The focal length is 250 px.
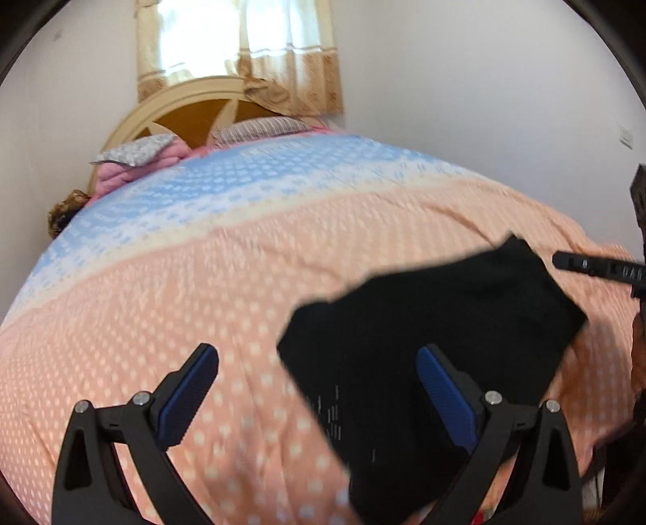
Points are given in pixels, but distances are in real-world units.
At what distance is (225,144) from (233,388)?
131.4 centimetres

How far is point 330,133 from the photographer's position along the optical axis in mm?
1193

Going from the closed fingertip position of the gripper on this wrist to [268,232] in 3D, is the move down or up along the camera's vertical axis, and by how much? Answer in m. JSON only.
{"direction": "up", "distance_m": 0.095}

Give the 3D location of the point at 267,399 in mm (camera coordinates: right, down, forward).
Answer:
(-34, 87, 158)

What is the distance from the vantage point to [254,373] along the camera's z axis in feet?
0.570

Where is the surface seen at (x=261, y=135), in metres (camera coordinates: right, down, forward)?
(-0.291, -0.751, 1.165)

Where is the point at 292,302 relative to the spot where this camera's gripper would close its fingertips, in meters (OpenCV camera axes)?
(-0.020, -0.011, 0.092)

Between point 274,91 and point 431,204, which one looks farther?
point 274,91

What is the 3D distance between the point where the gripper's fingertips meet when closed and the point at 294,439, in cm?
7.3

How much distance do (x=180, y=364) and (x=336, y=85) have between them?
6.104ft

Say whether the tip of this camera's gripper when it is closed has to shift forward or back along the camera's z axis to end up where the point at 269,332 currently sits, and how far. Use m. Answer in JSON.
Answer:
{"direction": "forward", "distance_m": 0.070}

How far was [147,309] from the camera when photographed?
237 mm

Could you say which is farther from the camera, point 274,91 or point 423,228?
point 274,91

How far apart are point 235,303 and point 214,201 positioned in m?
0.323

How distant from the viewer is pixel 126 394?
0.153 m

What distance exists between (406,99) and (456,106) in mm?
360

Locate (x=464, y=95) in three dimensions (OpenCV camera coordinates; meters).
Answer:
(0.783, -0.949, 0.871)

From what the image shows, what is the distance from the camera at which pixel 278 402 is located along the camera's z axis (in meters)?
0.156

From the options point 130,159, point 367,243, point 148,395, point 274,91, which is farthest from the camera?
point 274,91

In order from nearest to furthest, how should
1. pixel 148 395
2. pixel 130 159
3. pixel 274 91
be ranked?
pixel 148 395
pixel 130 159
pixel 274 91

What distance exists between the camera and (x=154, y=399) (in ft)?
0.203

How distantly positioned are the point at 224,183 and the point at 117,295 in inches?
15.89

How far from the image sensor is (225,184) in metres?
0.559

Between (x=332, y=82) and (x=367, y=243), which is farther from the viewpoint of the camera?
(x=332, y=82)

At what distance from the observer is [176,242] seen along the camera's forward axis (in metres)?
0.349

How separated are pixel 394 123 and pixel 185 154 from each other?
1299mm

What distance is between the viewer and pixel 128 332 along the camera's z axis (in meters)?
0.210
